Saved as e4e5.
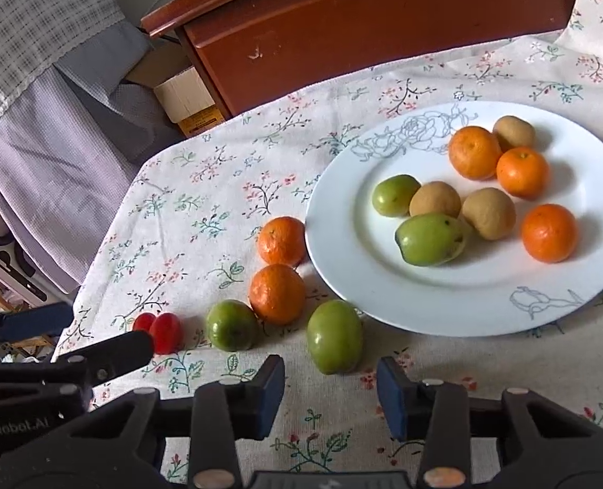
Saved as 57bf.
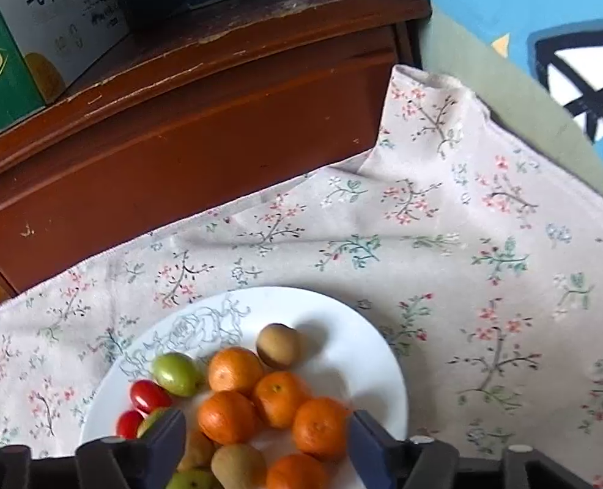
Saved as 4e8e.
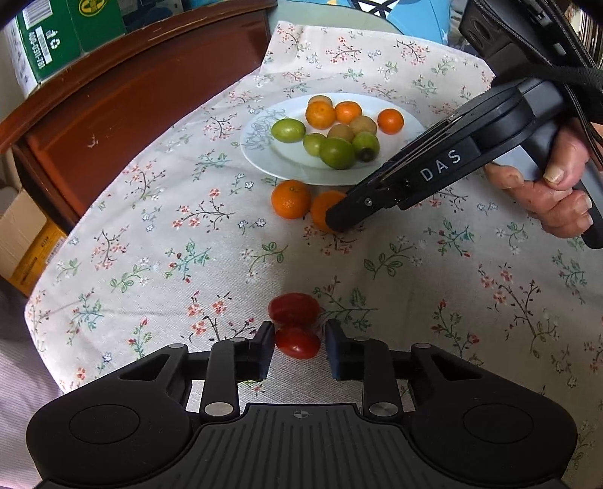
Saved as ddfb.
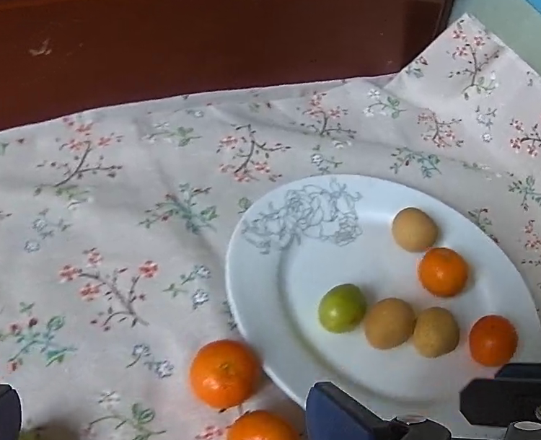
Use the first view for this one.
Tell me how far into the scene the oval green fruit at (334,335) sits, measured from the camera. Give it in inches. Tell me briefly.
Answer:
It's roughly 6.9 inches from the lens.
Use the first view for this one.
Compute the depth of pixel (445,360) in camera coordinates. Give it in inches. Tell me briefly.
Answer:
It's about 6.5 inches away.
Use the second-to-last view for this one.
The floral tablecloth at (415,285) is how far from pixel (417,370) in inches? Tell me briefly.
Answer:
The distance is about 4.3 inches.
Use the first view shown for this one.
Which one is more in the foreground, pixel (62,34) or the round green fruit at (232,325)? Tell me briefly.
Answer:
The round green fruit at (232,325), by the look of it.
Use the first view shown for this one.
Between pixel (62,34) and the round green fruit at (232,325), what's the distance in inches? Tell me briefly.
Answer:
It's about 21.9 inches.
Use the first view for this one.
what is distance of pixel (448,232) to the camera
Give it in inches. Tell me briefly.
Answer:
Maybe 7.2 inches.
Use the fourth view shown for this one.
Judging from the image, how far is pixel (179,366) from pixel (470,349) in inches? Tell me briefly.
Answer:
It comes to 6.5 inches.
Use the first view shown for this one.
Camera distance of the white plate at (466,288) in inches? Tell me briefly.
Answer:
Close to 7.0 inches.
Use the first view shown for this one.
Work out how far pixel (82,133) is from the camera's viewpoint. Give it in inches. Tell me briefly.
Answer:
Roughly 20.1 inches from the viewpoint.
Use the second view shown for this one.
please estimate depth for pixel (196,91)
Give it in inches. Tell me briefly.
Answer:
Close to 13.6 inches.
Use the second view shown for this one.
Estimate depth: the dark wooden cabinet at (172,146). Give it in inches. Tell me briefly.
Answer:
Its depth is about 14.5 inches.
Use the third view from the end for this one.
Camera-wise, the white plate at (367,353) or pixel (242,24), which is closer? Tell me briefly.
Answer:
The closer one is the white plate at (367,353).
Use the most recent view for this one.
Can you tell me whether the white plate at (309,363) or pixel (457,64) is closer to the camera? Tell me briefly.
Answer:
Looks like the white plate at (309,363).
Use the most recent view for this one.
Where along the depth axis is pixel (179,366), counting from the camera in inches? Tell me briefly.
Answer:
10.2 inches from the camera.
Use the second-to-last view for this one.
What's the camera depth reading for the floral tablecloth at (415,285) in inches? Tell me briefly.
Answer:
Depth: 7.2 inches.
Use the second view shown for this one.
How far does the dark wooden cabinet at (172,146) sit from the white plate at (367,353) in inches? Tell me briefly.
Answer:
~9.3 inches
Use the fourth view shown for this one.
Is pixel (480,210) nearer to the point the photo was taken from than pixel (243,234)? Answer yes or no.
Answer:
no
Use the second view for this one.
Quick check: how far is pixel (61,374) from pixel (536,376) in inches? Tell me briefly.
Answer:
About 13.6 inches.
